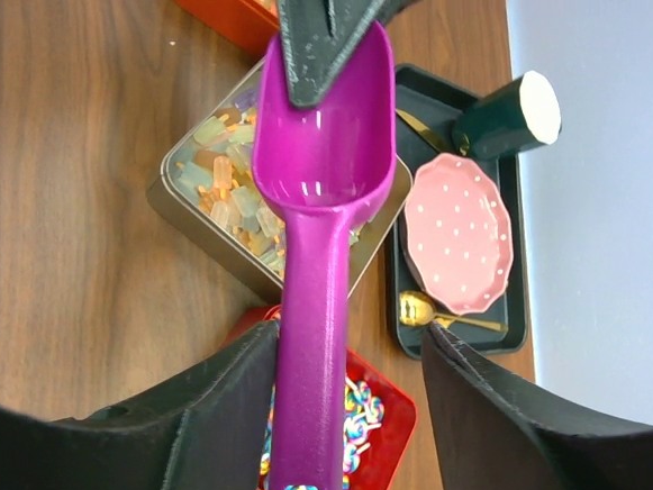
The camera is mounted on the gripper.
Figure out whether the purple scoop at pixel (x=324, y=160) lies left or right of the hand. I'd say left.
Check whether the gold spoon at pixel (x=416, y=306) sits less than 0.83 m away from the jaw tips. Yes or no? Yes
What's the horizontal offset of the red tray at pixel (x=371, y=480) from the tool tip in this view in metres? My estimate is 0.020 m right.
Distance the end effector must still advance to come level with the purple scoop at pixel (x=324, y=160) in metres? That'd be 0.088 m.
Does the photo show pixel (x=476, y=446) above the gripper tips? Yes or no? No.
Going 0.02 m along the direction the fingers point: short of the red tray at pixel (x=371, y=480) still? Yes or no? Yes
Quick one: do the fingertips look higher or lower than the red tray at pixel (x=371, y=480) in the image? In the image, the fingertips appear higher than the red tray at pixel (x=371, y=480).
